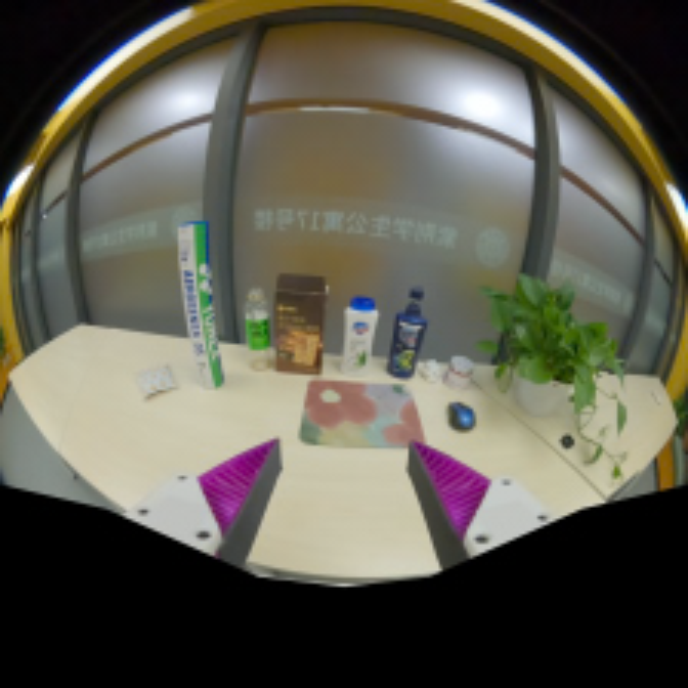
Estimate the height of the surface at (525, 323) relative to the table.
~24 centimeters
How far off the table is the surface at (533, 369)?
~18 centimeters
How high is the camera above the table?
~42 centimeters
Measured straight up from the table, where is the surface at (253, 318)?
~15 centimeters
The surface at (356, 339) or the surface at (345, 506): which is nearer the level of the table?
The surface at (345, 506)
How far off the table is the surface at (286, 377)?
~0 centimeters
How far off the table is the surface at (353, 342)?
~10 centimeters
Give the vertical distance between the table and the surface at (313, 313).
~18 centimeters
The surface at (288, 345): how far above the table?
~9 centimeters
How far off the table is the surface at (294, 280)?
~25 centimeters
